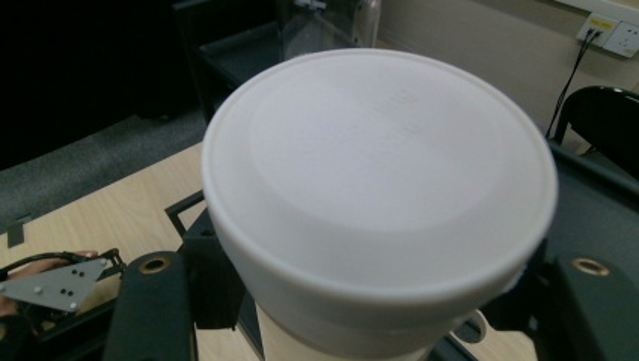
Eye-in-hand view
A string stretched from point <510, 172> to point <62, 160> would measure 1.77 metres.
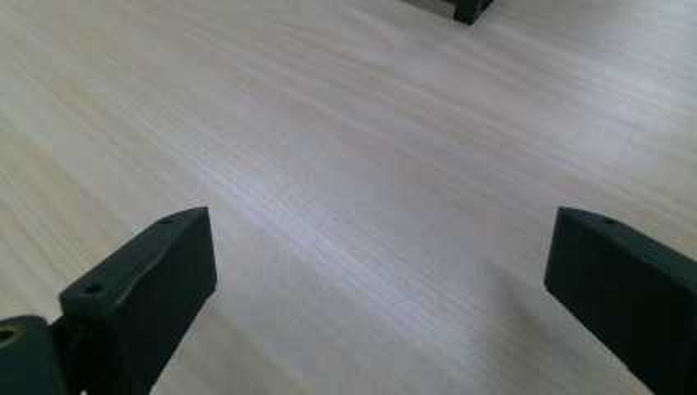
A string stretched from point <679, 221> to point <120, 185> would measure 0.20 metres.
